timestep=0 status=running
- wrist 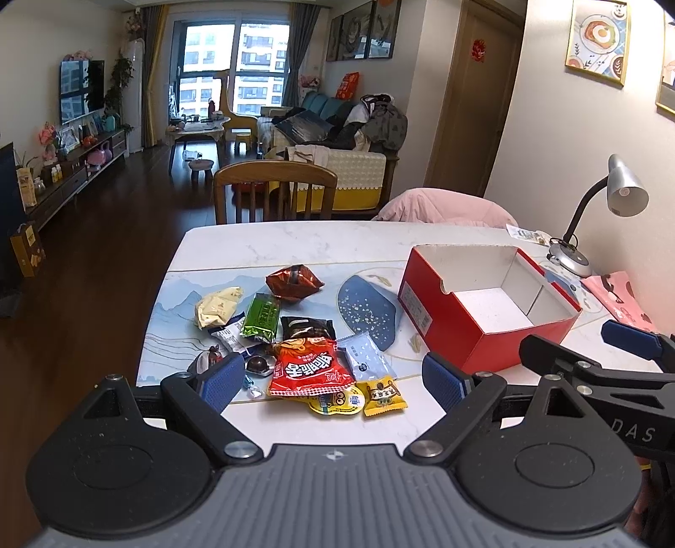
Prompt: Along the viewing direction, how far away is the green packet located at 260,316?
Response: 17.2 inches

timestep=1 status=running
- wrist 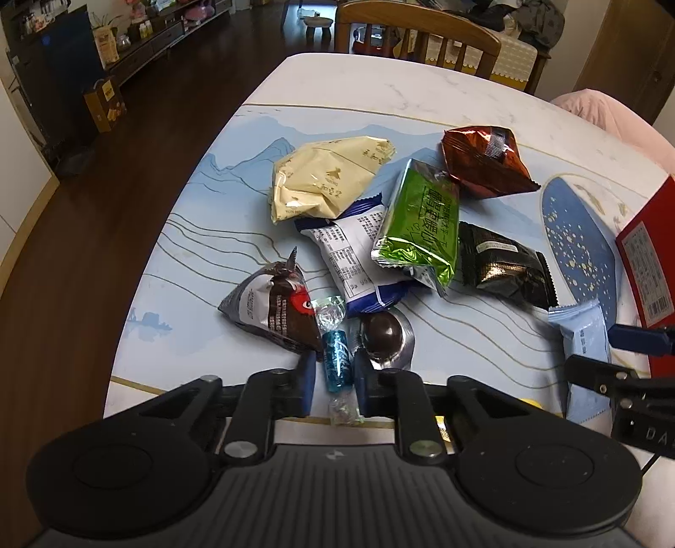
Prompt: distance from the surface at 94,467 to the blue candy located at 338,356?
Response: 4.9 inches

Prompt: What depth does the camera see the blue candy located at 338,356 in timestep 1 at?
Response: 6.2 inches

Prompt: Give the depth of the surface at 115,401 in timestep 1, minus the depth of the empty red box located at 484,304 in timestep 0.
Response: -17.4 inches

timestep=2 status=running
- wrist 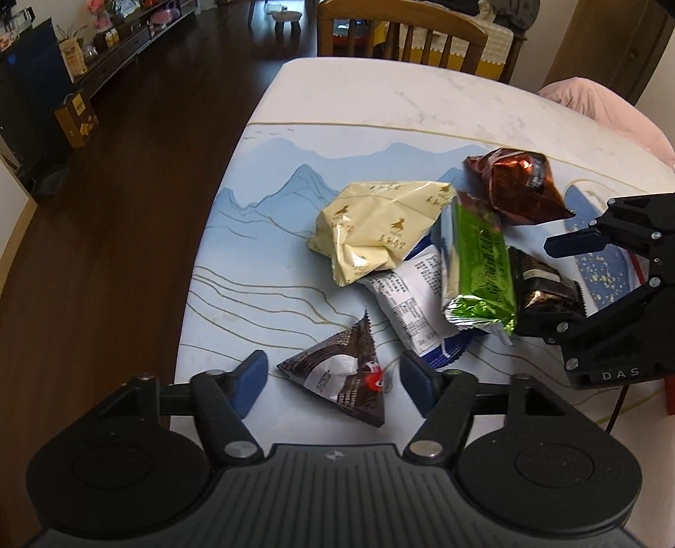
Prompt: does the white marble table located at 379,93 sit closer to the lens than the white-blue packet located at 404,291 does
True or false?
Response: False

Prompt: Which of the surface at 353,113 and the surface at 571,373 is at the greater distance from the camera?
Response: The surface at 353,113

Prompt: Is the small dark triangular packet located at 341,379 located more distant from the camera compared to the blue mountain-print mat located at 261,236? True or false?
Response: False

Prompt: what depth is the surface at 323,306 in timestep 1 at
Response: 7.1 inches

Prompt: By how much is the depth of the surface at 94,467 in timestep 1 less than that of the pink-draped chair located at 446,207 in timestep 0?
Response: 38.8 inches

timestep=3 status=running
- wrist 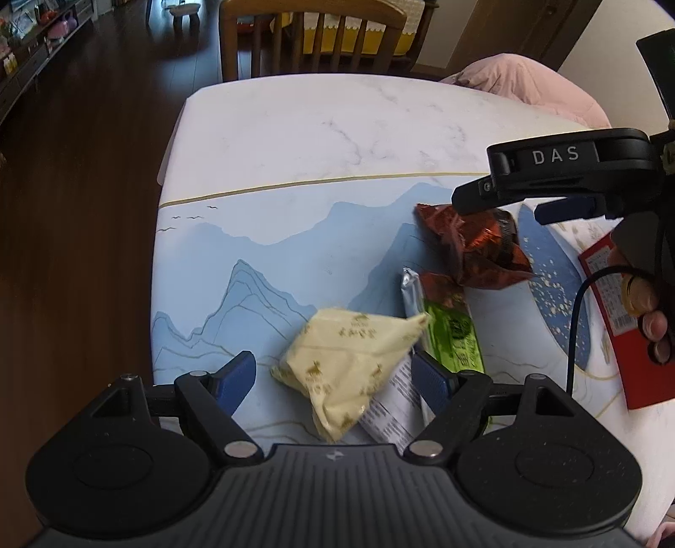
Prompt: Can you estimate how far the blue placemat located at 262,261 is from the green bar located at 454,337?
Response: 5.4 inches

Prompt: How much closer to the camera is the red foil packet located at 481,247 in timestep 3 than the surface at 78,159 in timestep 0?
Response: 80.1 inches

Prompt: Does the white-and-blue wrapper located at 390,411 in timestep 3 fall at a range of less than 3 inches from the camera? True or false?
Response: False

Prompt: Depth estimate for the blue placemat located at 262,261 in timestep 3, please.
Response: 8.5 inches

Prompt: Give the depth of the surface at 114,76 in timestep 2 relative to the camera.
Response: 68.2 inches

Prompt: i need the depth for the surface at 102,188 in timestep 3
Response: 41.0 inches

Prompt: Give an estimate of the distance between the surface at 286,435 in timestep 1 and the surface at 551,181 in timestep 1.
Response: 13.5 inches

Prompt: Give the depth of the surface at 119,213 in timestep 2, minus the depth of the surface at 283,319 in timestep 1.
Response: 38.2 inches

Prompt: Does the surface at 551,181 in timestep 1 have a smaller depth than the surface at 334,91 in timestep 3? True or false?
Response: True

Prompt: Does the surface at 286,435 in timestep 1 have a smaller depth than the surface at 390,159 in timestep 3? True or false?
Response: True

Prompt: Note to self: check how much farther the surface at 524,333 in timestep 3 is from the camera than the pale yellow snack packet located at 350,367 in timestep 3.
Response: 3.5 inches

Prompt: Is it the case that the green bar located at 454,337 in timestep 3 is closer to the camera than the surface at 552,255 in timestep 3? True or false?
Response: True

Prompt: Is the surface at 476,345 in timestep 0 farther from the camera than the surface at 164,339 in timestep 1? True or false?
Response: True

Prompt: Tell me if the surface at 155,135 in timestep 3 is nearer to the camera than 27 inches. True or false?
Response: False

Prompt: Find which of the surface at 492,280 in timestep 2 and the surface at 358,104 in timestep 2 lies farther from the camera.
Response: The surface at 358,104 in timestep 2

